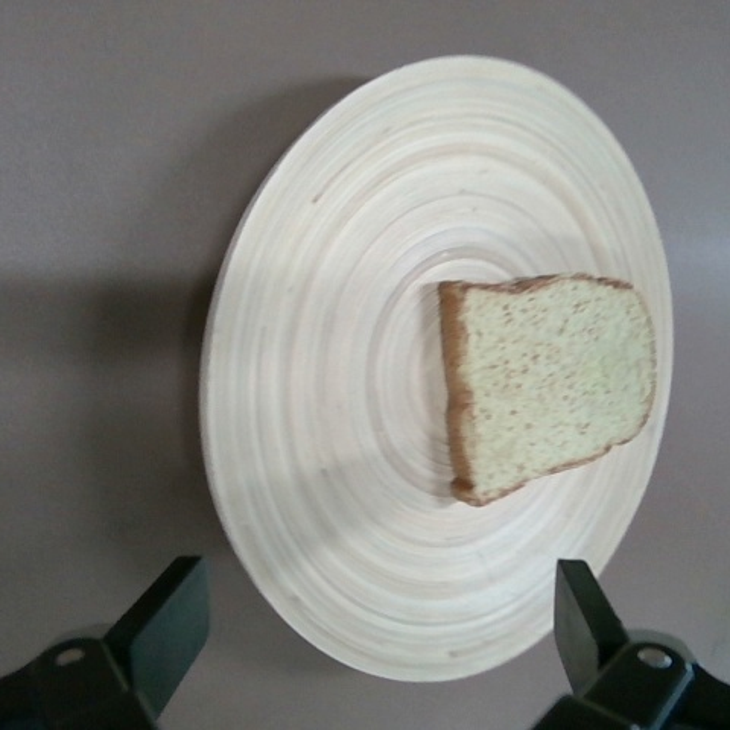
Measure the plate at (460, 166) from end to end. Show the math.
Physical size ≈ 29.1 cm
Edges: (375, 674), (498, 60)
Apparent size = √((498 − 375)² + (674 − 60)²) = 626 px
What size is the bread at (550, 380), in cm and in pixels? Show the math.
Physical size ≈ 11.1 cm
Edges: (544, 277), (557, 471)
Apparent size = √((557 − 544)² + (471 − 277)²) = 194 px
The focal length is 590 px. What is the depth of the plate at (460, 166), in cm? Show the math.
Distance = focal length × physical size / apparent size = 590 × 29.1 / 626 = 27.4 cm
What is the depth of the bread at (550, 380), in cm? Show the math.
Distance = focal length × physical size / apparent size = 590 × 11.1 / 194 = 33.8 cm
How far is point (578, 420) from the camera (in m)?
0.34
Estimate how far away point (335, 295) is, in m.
0.26
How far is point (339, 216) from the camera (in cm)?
24.9
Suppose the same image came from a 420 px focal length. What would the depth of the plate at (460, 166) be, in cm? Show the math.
Distance = focal length × physical size / apparent size = 420 × 29.1 / 626 = 19.5 cm
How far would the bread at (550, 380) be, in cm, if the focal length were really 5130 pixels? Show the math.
Distance = focal length × physical size / apparent size = 5130 × 11.1 / 194 = 293.5 cm
